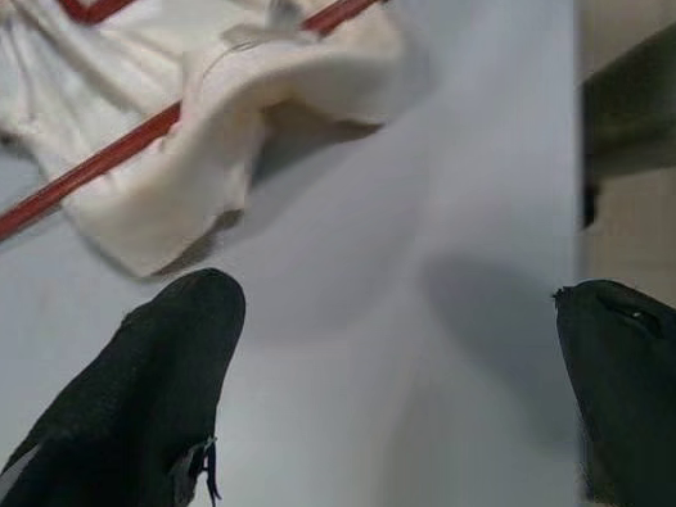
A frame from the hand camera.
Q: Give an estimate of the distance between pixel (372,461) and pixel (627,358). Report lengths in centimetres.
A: 10.6
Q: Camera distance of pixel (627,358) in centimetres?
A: 7.6
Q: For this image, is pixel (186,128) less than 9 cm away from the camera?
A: no
